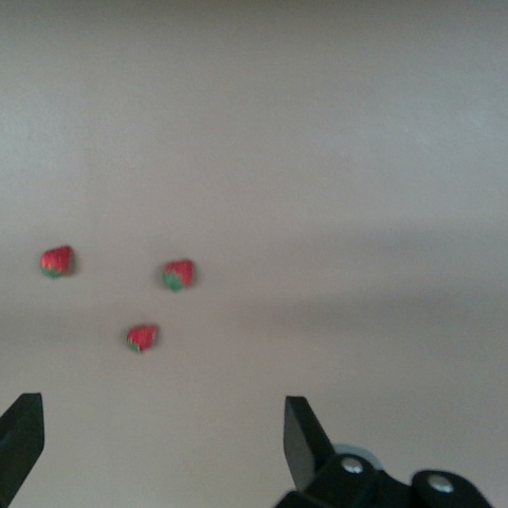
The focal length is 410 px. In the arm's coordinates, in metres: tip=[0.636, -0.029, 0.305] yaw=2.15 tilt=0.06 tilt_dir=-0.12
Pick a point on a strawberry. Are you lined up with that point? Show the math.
Strawberry: pixel (179, 272)
Going straight down, the gripper lands at: (193, 264)
Error right in the image ≈ -0.015 m
Error up in the image ≈ -0.005 m
Image right, in the arm's axes = (cos(yaw), sin(yaw)) = (cos(2.15), sin(2.15)) = (-0.547, 0.837)
Image up, in the arm's axes = (-sin(yaw), cos(yaw)) = (-0.837, -0.547)
Move = error right × image right + error up × image up = -0.015 × (-0.547, 0.837) + (-0.005) × (-0.837, -0.547) = (0.012, -0.010) m
Goal = tip + move = (0.636, -0.029) + (0.012, -0.010) = (0.648, -0.039) m
Length of the move = √(0.012² + (-0.010)²) = 0.016 m
Lined up (within 0.02 m)? 0.016 < 0.02, so yes
